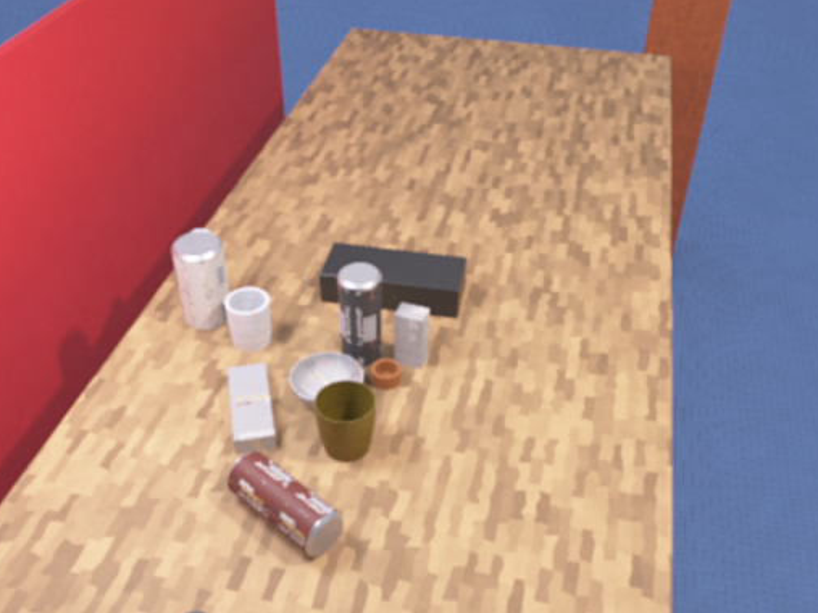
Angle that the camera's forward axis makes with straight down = 52°
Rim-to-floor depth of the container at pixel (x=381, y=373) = 17 millimetres
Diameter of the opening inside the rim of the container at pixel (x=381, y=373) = 29 millimetres
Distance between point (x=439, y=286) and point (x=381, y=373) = 155 millimetres
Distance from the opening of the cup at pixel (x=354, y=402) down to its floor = 64 millimetres
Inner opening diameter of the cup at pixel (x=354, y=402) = 67 millimetres
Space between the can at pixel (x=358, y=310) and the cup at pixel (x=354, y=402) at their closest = 100 millimetres
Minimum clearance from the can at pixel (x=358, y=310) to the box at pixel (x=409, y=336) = 18 millimetres
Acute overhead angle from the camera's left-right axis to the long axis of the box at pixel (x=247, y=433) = 78°
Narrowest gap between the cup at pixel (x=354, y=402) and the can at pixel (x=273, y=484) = 62 millimetres
